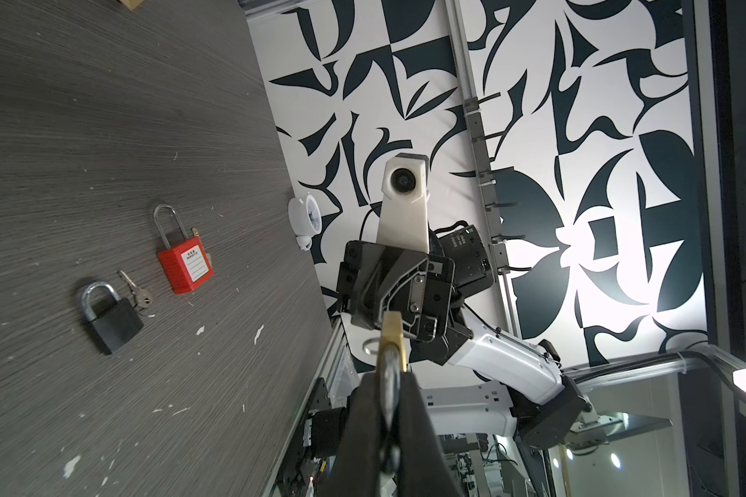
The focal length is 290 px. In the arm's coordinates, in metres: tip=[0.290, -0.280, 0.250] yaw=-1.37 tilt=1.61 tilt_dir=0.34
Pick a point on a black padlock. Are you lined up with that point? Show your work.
Black padlock: pixel (116, 326)
Spot straight below the gripper: left of the picture
Offset right in the picture ≈ 0.005 m
Offset up in the picture ≈ 0.125 m
Picture right, in the arm's axes = (cos(yaw), sin(yaw)) = (cos(-1.37), sin(-1.37)) = (0.199, -0.980)
Picture up, in the arm's axes = (-sin(yaw), cos(yaw)) = (0.980, 0.199)
Move = offset right · picture right + offset up · picture up = 0.005 · (0.199, -0.980) + 0.125 · (0.980, 0.199) = (0.123, 0.020) m
New position = tip + move = (0.290, -0.280) + (0.123, 0.020) = (0.413, -0.260) m
Distance to move = √(0.123² + 0.020²) = 0.125 m
Lined up (within 0.02 m)? 0.125 ≥ 0.02, so no
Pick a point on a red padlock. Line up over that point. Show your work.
Red padlock: pixel (186, 265)
Spot straight below the gripper: left of the picture
Offset right in the picture ≈ -0.003 m
Offset up in the picture ≈ 0.203 m
Picture right, in the arm's axes = (cos(yaw), sin(yaw)) = (cos(-1.37), sin(-1.37)) = (0.199, -0.980)
Picture up, in the arm's axes = (-sin(yaw), cos(yaw)) = (0.980, 0.199)
Move = offset right · picture right + offset up · picture up = -0.003 · (0.199, -0.980) + 0.203 · (0.980, 0.199) = (0.198, 0.043) m
New position = tip + move = (0.290, -0.280) + (0.198, 0.043) = (0.488, -0.237) m
Distance to move = √(0.198² + 0.043²) = 0.203 m
Lined up to begin with (within 0.02 m)? 0.203 ≥ 0.02, so no
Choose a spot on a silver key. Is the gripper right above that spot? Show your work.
Silver key: pixel (143, 295)
Spot straight below the gripper: left of the picture
Offset right in the picture ≈ 0.001 m
Offset up in the picture ≈ 0.165 m
Picture right, in the arm's axes = (cos(yaw), sin(yaw)) = (cos(-1.37), sin(-1.37)) = (0.199, -0.980)
Picture up, in the arm's axes = (-sin(yaw), cos(yaw)) = (0.980, 0.199)
Move = offset right · picture right + offset up · picture up = 0.001 · (0.199, -0.980) + 0.165 · (0.980, 0.199) = (0.162, 0.032) m
New position = tip + move = (0.290, -0.280) + (0.162, 0.032) = (0.452, -0.248) m
Distance to move = √(0.162² + 0.032²) = 0.165 m
Lined up (within 0.02 m)? 0.165 ≥ 0.02, so no
